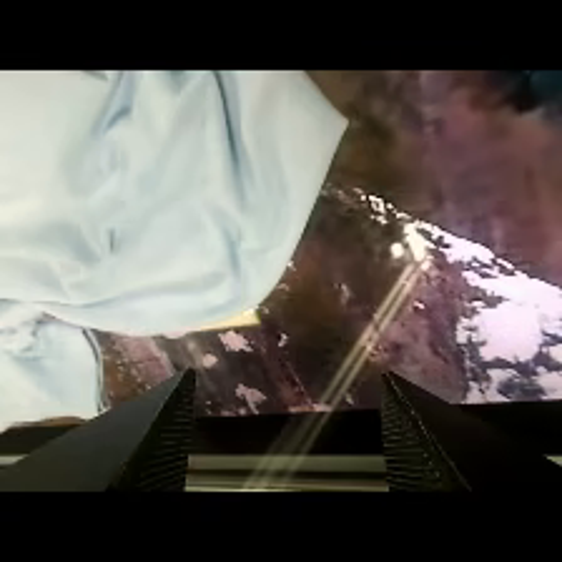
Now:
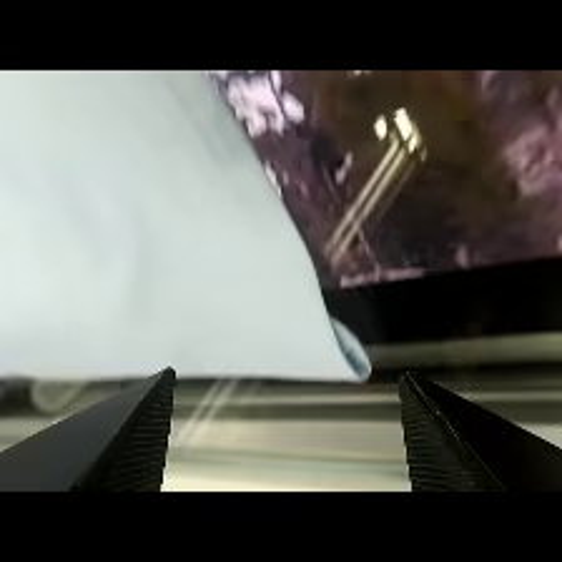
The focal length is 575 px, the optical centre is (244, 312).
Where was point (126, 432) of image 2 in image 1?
on the gripper
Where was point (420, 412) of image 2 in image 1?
on the gripper
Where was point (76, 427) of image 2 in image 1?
on the gripper
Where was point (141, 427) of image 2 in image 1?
on the gripper
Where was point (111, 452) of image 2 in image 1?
on the gripper
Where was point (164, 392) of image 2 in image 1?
on the gripper
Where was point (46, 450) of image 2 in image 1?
on the gripper
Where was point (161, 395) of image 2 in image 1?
on the gripper
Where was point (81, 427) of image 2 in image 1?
on the gripper
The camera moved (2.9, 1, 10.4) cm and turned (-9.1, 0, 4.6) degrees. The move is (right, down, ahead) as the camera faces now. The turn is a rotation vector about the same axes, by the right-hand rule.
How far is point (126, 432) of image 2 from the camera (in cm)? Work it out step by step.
In image 1: it moves with the camera, so can't triangulate
Estimated depth ≈ 12.9 cm
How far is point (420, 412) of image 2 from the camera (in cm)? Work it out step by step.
In image 1: it moves with the camera, so can't triangulate
Estimated depth ≈ 14.5 cm
